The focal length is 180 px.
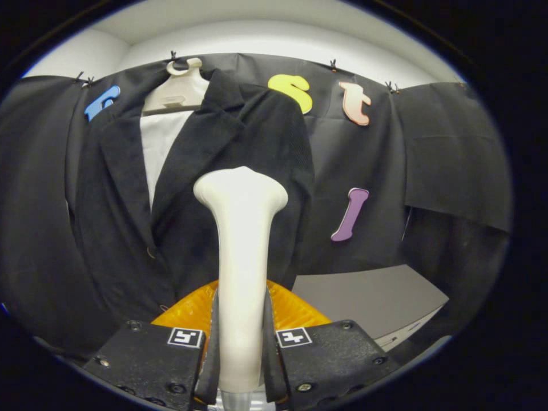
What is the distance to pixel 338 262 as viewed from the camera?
0.878 metres

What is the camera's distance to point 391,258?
89.0 centimetres

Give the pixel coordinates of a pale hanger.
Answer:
[179,89]

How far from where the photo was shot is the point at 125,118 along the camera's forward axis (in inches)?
6.89

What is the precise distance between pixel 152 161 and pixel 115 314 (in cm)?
35.1

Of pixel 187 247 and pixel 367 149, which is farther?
pixel 367 149

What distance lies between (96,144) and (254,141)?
0.246 meters

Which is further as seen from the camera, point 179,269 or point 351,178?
point 351,178

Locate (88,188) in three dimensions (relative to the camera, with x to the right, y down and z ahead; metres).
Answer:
(-0.272, -0.032, 0.164)

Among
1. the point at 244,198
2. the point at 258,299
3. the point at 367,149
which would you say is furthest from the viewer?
the point at 367,149

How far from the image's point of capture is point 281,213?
0.251 meters

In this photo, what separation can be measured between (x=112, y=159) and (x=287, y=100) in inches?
11.59

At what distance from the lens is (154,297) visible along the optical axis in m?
0.203

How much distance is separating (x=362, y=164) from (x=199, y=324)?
0.880m

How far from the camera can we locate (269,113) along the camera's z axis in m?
0.242

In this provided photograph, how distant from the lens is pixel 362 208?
0.828 meters

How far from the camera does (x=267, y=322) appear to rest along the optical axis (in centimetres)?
7.7

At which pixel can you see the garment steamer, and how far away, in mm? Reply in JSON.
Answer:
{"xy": [240, 268], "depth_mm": 110}

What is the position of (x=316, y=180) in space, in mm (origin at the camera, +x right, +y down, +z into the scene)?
(178, -116, 741)

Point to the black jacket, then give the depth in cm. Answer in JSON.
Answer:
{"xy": [180, 209], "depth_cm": 20.7}
